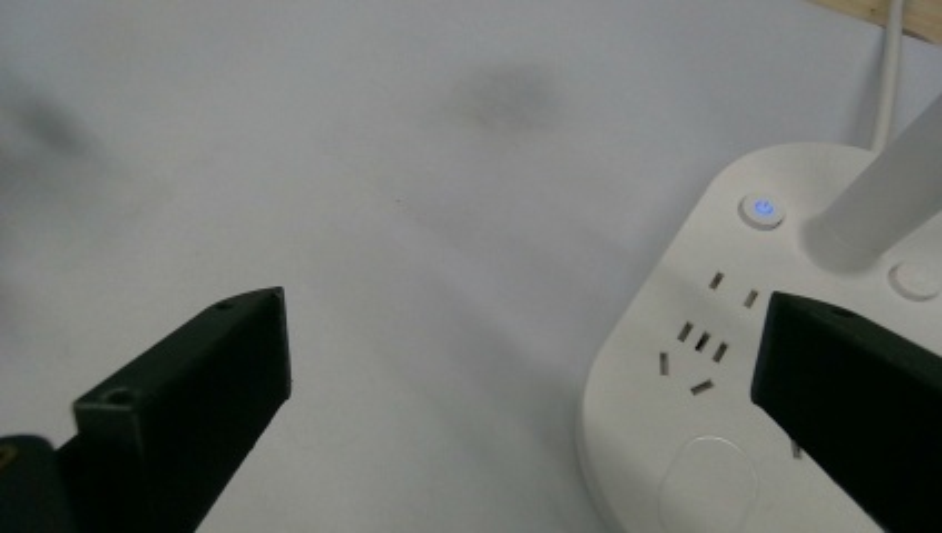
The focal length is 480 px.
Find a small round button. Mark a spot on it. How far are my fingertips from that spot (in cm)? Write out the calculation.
Where the fingertips would meet: pixel (508, 294), depth: about 11.2 cm
Small round button: pixel (760, 207), depth: about 18.4 cm
Ahead = object depth - fingertip depth = 18.4 - 11.2 = 7.2 cm
Right of the fingertips: about 10.3 cm
Down from the fingertips: about -2.9 cm
Distance = sqrt(ahead^2 + right^2 + down^2) = sqrt(7.2^2 + 10.3^2 + (-2.9)^2) = 12.9 cm
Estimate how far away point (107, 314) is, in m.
0.237
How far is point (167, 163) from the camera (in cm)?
27.8
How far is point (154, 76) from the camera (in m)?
0.316
